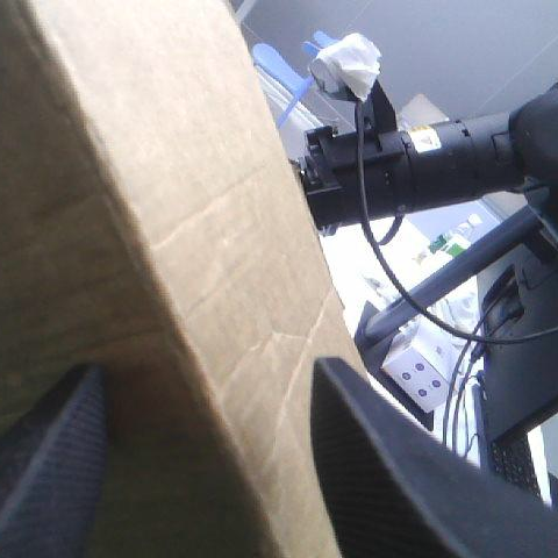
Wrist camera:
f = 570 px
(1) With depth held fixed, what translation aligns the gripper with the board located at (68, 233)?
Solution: Left by 2.7 cm, up by 3.7 cm
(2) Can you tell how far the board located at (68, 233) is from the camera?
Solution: 10.7 cm
